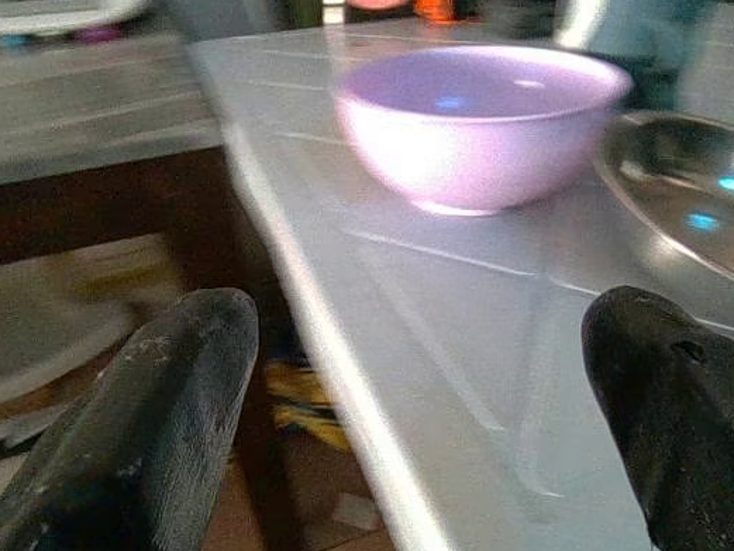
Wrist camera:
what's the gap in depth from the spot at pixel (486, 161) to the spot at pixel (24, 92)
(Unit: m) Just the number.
0.289
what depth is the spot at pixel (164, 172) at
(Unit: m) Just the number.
0.446
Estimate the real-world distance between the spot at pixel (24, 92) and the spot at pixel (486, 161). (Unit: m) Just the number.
0.479
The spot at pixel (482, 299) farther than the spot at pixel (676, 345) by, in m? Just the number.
0.160
